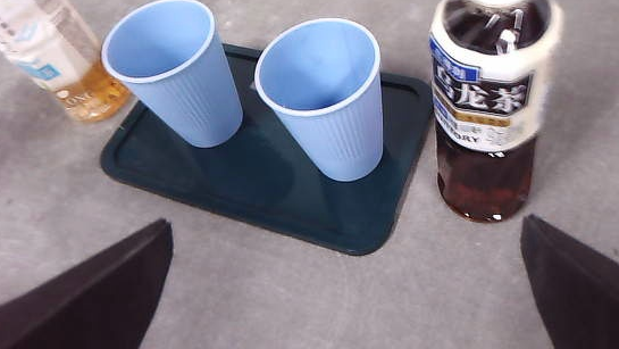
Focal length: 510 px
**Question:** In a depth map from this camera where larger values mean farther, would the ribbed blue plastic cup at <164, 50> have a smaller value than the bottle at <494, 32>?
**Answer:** No

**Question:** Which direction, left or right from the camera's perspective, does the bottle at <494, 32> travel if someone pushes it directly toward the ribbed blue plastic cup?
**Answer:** Left

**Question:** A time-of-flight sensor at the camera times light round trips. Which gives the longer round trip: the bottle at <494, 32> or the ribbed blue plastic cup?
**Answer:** The ribbed blue plastic cup

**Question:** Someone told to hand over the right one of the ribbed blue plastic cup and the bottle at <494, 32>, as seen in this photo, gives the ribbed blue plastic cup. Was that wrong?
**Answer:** Yes

